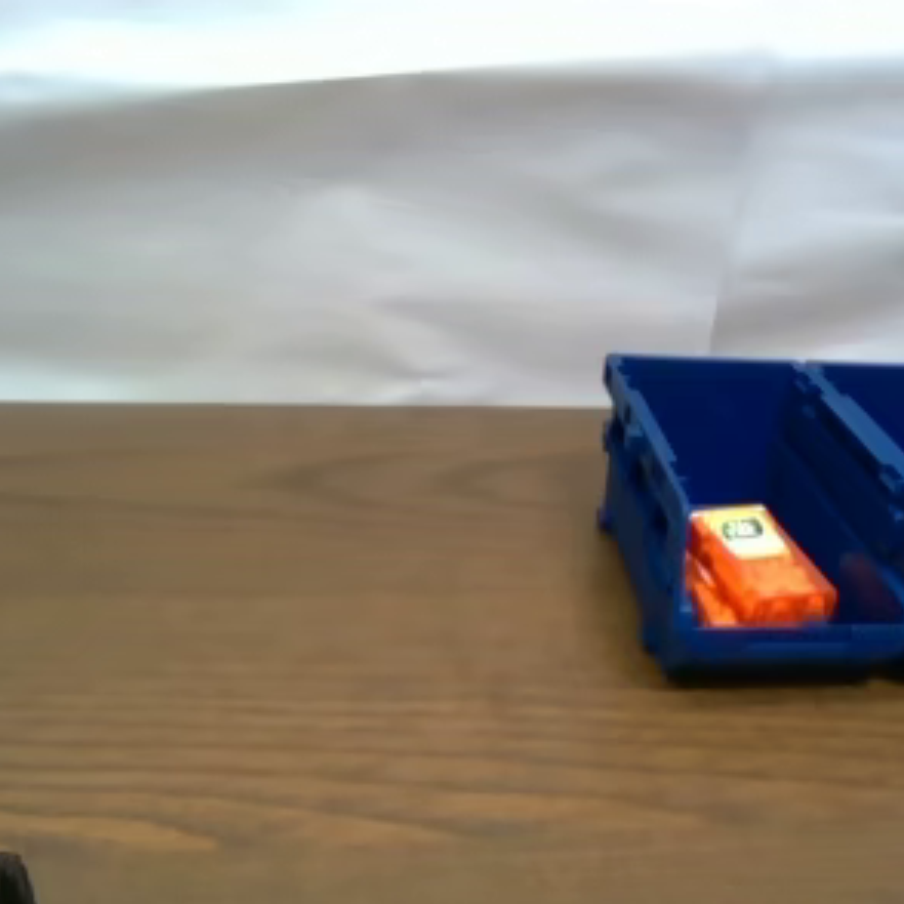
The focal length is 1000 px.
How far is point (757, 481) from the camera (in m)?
0.508
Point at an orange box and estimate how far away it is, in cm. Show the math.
Pixel: (770, 582)
Edge pixels: (705, 512), (802, 623)
Size in pixels = √((802 - 705)² + (623 - 512)²) = 147 px
Physical size ≈ 6.0 cm
Depth = focal length · physical size / size in pixels = 1000 · 6.0 / 147 = 40.8 cm
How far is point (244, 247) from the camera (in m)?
0.562
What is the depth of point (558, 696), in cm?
39.2
